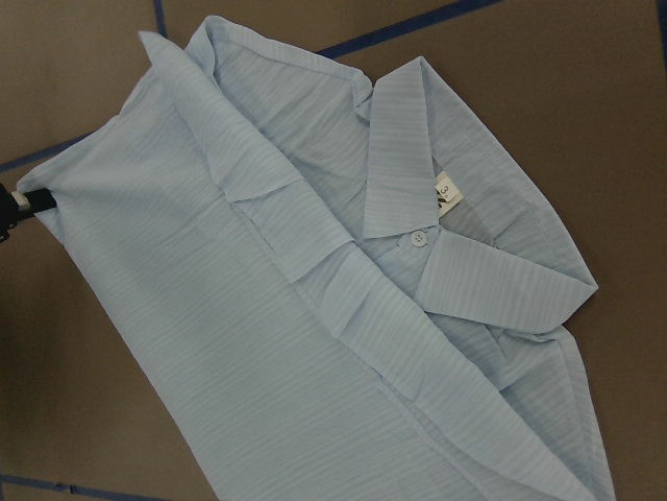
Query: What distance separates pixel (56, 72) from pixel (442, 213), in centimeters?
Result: 45.3 centimeters.
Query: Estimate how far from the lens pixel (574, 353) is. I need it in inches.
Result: 12.4 inches.
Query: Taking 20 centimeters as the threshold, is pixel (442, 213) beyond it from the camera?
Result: Yes.
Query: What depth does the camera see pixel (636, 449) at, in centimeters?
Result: 30.9 centimeters.
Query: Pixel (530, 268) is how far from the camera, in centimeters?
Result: 31.9 centimeters.
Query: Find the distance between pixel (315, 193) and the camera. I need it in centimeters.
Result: 37.6 centimeters.
